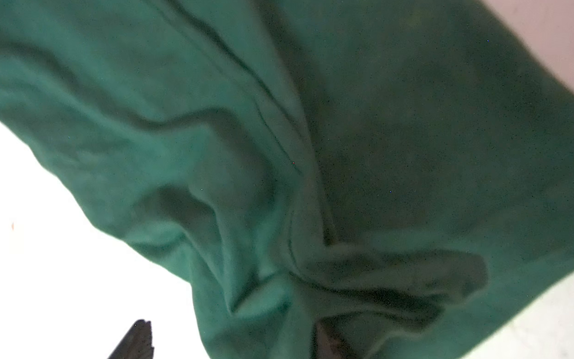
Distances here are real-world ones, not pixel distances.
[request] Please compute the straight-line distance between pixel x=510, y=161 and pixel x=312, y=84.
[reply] About 8.8 cm.
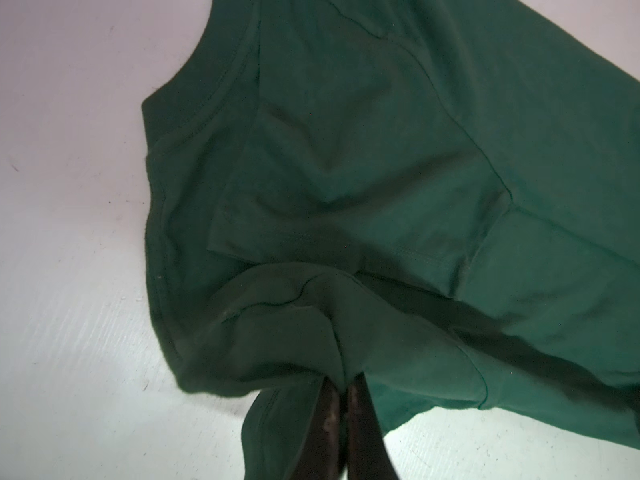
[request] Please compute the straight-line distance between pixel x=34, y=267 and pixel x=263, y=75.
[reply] About 16.5 cm.
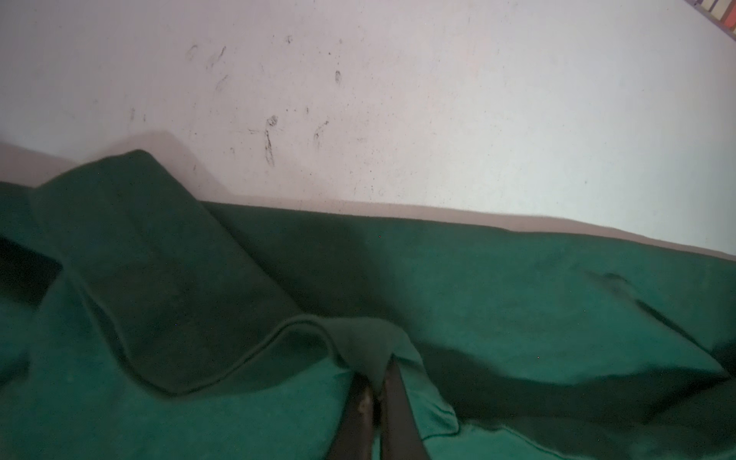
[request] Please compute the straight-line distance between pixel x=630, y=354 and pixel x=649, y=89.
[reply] About 19.9 cm.
